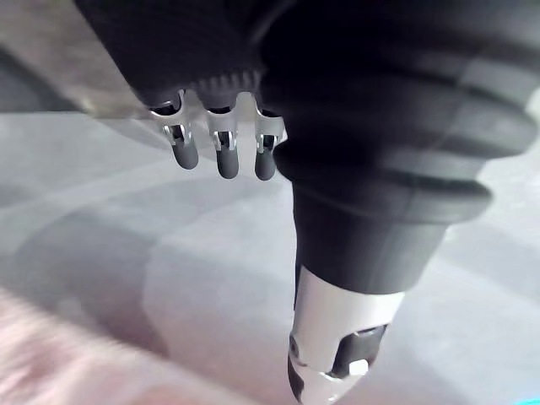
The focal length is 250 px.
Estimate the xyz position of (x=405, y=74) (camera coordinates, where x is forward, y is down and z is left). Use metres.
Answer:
(0.041, -0.022, -0.021)

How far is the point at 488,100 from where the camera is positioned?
43 millimetres

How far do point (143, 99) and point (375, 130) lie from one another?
0.080 m

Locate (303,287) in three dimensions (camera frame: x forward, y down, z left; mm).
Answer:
(66, 20, -7)

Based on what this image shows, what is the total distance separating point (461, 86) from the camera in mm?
41

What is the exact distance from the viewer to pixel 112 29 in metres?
0.061

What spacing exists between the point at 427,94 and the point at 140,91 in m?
0.082

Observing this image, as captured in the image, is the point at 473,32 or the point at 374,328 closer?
the point at 473,32

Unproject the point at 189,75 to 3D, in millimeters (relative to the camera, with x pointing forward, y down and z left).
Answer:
(71, -38, 24)

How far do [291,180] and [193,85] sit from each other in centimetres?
4.5

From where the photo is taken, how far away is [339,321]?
0.061 meters

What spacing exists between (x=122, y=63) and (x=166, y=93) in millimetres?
13

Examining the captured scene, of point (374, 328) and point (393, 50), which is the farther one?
point (374, 328)

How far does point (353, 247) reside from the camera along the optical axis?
53 millimetres

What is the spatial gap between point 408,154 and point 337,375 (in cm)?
6.2

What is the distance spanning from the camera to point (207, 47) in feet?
0.203

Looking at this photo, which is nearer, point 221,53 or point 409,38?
point 409,38

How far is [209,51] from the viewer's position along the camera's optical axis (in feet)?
0.205

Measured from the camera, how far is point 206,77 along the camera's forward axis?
0.231 feet

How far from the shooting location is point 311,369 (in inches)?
2.85

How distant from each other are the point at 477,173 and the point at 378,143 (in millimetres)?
21
